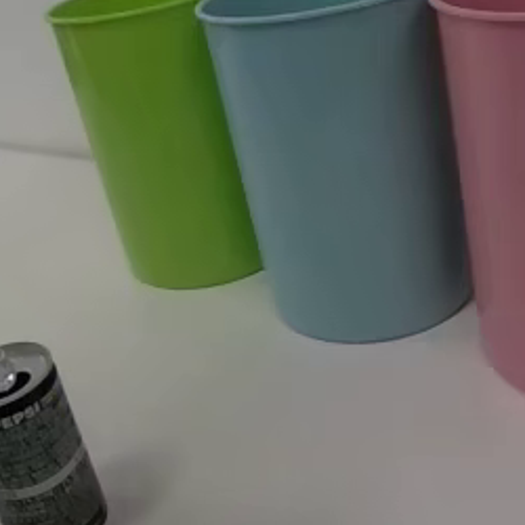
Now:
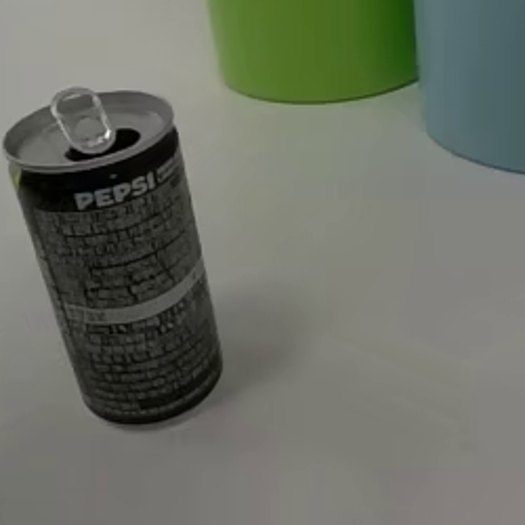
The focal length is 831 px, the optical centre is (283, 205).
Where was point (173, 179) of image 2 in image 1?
[53, 402]
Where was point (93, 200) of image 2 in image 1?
[0, 425]
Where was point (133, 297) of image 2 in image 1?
[33, 480]
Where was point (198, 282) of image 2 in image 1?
[80, 462]
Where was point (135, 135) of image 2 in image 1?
[28, 376]
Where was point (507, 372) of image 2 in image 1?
[291, 503]
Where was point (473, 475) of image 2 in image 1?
out of view
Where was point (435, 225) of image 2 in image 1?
[266, 391]
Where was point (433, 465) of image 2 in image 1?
out of view
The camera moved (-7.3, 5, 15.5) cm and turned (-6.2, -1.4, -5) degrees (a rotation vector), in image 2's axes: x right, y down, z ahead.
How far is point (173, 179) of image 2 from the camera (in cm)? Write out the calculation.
Same point in image 1: (53, 402)
Lens distortion: small
Without the rotation = (53, 402) rotated by (6.2, 1.4, 5) degrees = (67, 289)
Shift in y = 289 − 179 = 110 px
Pixels from centre = 289 − 205 = 84 px
Depth = (focal length × move down − pixels from centre × move ahead) ÷ shift = (831 × 5 − 84 × 15.5) ÷ 110 = (4155 − 1302) ÷ 110 = 2853 ÷ 110 = 25.9 cm
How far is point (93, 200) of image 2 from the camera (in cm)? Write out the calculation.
Same point in image 1: (0, 425)
Lens distortion: small
Without the rotation = (0, 425) rotated by (6.2, 1.4, 5) degrees = (14, 306)
Shift in y = 306 − 200 = 106 px
Pixels from centre = 306 − 205 = 101 px
Depth = (focal length × move down − pixels from centre × move ahead) ÷ shift = (831 × 5 − 101 × 15.5) ÷ 106 = (4155 − 1565.5) ÷ 106 = 2589.5 ÷ 106 = 24.4 cm
